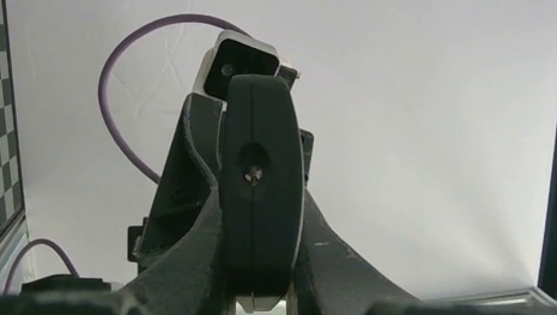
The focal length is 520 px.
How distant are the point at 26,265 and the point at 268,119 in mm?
803

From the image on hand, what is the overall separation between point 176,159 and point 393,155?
66.5 cm

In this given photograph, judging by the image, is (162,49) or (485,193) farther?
(485,193)

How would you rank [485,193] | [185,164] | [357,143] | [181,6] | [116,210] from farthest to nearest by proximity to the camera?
[485,193] > [357,143] > [116,210] > [181,6] > [185,164]

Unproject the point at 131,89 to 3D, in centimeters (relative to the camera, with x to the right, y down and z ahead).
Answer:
(-22.1, -10.3, 76.5)

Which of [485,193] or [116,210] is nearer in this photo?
[116,210]

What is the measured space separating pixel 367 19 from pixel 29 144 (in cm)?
55.1

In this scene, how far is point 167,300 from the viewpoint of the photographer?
0.073 metres

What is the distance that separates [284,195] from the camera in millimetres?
89

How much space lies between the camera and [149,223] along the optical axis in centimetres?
26.7

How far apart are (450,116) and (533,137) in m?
0.177

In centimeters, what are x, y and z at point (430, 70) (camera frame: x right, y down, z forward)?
(25.5, -14.8, 86.8)

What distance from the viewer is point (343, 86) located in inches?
33.20

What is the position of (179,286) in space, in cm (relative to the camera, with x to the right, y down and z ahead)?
(-1.5, 1.9, 7.9)

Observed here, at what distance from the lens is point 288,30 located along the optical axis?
0.797 m

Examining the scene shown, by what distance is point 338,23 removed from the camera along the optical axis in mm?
812

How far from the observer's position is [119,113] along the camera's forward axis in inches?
30.36

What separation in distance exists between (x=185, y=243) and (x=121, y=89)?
27.82 inches

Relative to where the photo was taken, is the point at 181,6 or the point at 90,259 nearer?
the point at 181,6

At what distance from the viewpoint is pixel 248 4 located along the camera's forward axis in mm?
773

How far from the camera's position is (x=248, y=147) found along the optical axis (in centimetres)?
8.9

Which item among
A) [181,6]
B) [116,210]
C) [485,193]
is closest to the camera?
[181,6]

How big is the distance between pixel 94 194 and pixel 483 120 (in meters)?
0.669
